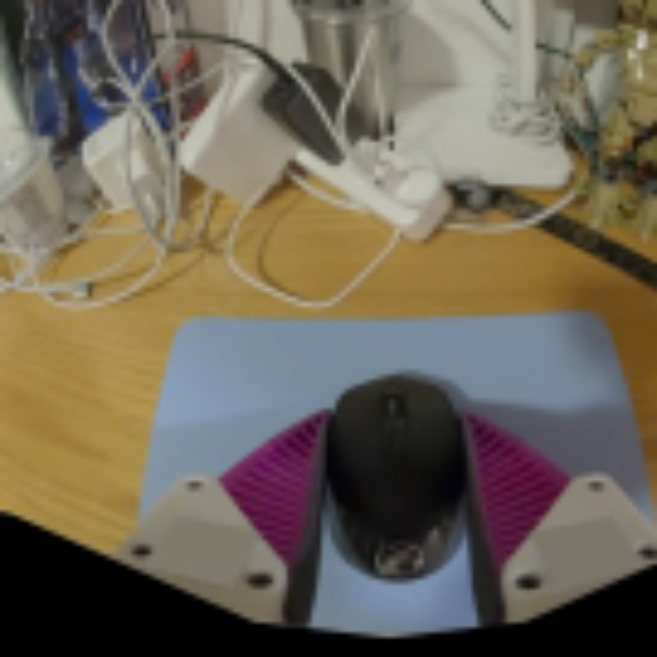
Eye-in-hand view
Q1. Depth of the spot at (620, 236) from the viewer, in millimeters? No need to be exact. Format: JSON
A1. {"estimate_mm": 257}

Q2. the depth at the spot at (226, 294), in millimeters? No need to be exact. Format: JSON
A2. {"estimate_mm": 274}

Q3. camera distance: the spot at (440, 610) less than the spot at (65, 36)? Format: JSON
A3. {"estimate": true}

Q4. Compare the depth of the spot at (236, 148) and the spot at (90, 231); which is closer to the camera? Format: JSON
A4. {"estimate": "spot at (236, 148)"}

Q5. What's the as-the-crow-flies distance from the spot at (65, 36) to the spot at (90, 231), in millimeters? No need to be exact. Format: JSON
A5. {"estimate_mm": 185}

